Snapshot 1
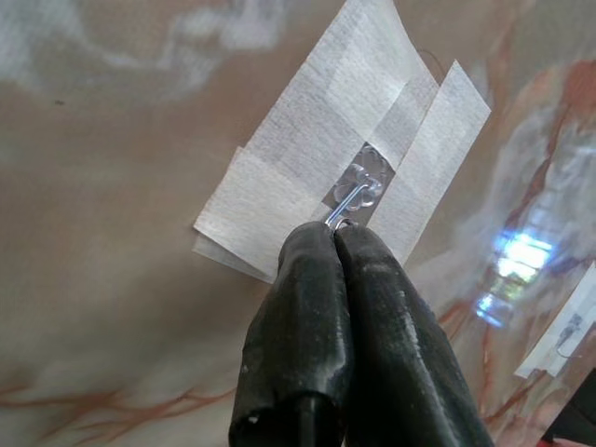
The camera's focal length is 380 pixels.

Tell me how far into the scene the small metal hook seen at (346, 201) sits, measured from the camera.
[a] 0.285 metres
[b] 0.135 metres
b
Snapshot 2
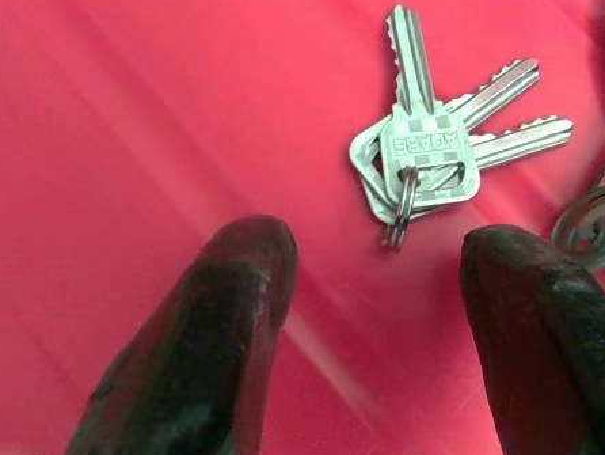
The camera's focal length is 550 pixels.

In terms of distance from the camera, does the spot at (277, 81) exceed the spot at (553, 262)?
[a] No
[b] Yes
b
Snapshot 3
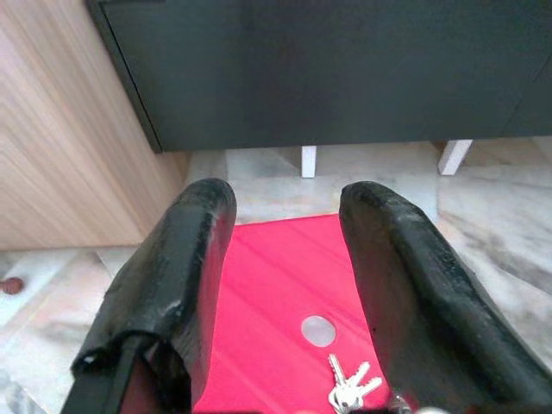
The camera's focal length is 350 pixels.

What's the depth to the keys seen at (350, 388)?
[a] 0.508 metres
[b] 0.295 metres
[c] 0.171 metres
b
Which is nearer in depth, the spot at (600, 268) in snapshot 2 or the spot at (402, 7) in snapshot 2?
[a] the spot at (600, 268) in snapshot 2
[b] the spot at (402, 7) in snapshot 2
a
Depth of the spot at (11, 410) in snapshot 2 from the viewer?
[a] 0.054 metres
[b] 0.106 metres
b
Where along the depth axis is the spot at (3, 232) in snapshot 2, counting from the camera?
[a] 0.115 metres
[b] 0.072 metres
a
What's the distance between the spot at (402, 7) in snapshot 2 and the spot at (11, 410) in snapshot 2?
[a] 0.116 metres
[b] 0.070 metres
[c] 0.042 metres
a
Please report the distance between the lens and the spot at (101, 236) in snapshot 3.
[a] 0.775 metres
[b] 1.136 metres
a
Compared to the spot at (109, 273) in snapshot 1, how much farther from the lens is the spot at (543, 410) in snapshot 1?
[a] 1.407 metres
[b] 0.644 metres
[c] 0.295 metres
c
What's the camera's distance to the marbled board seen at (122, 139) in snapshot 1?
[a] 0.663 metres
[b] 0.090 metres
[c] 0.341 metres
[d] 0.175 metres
b
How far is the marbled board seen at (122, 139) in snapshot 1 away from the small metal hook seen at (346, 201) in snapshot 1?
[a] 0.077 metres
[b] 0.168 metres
a
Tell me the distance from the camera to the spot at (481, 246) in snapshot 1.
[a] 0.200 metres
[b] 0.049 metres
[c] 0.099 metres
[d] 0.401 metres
a
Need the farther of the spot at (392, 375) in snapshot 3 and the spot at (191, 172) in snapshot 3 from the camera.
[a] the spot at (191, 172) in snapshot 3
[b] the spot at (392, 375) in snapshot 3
a
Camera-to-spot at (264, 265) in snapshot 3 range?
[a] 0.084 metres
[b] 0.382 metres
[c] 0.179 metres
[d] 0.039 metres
b
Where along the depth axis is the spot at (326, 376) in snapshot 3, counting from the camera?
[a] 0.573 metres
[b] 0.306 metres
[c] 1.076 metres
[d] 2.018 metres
b
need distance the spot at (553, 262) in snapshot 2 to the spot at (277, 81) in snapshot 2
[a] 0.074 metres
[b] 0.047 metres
a
